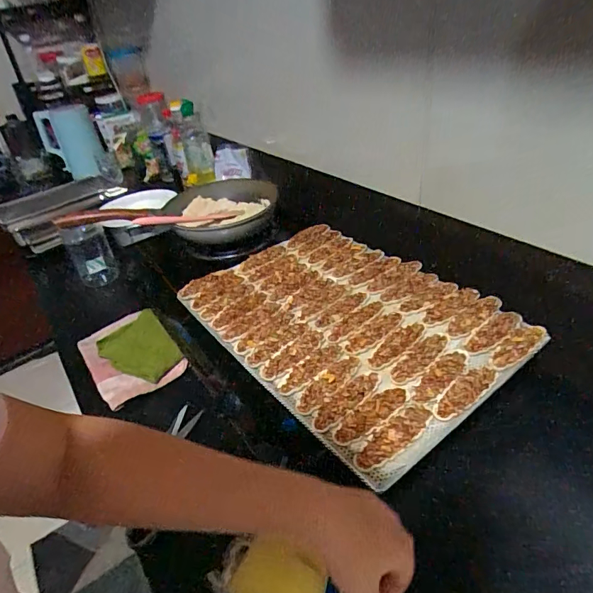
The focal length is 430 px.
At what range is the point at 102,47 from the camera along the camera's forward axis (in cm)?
183.7

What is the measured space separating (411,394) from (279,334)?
0.637 ft

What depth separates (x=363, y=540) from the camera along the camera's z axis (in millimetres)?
345

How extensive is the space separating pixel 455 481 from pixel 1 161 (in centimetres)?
244.6

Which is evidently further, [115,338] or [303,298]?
[115,338]

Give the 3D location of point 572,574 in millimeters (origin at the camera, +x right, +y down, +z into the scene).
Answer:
(293, 296, 458)

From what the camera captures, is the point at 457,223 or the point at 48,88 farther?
the point at 48,88

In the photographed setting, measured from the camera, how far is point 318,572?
42.0 cm

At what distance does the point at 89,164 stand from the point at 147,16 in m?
0.60

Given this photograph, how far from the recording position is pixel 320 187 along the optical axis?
2.969ft

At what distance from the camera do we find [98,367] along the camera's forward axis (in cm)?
78.3

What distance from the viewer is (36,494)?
0.34 m

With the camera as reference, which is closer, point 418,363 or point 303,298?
point 418,363

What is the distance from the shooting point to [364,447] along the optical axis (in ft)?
1.48

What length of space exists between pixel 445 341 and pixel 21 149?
2.20 meters

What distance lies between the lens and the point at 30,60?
75.03 inches

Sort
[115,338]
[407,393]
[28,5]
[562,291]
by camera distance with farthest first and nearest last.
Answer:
1. [28,5]
2. [115,338]
3. [562,291]
4. [407,393]

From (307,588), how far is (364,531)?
12.3 centimetres

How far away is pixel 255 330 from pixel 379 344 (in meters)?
0.18

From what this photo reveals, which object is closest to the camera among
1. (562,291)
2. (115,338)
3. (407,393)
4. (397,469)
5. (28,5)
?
(397,469)

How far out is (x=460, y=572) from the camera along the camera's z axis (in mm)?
490

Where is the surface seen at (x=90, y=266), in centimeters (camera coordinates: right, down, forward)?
(-53.8, -7.9, 112.4)

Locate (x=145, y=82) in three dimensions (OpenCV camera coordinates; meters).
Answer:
(-0.607, -0.857, 1.725)
